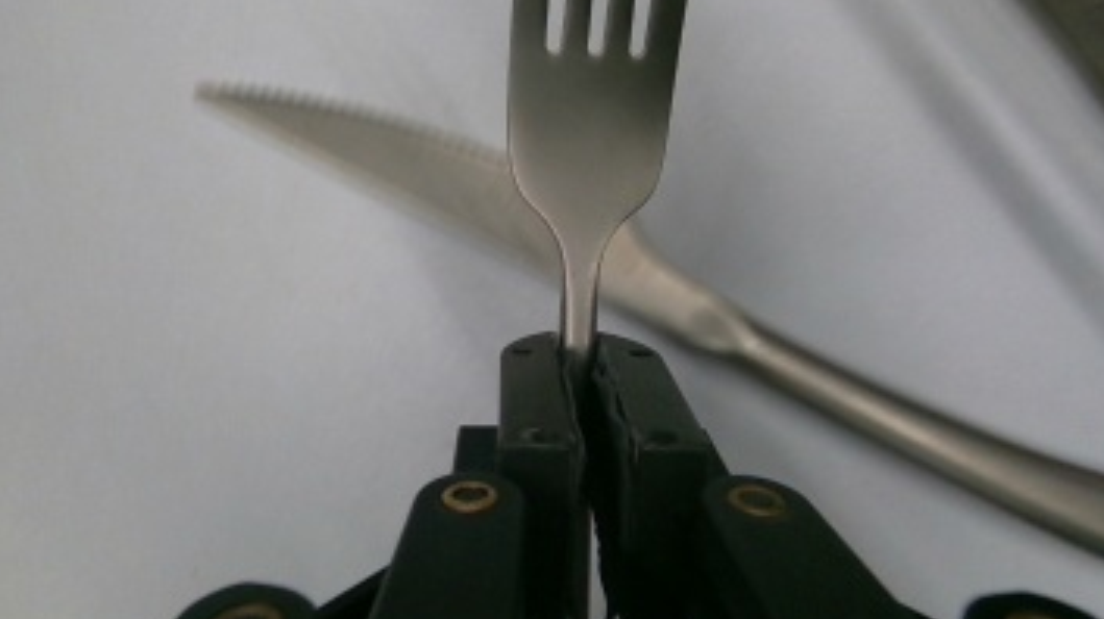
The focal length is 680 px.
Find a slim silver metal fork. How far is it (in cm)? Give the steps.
Pixel: (595, 135)
Endpoints: (511, 167), (658, 176)
Apparent size = √((658 − 511)² + (176 − 167)²) = 147 px
True size ≈ 2.0 cm
Depth = focal length × true size ÷ apparent size = 680 × 2.0 ÷ 147 = 9.3 cm
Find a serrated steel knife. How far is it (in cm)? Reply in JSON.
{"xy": [655, 276], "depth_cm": 14.0}
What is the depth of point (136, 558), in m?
0.137
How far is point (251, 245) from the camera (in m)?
0.144
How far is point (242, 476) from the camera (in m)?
0.139
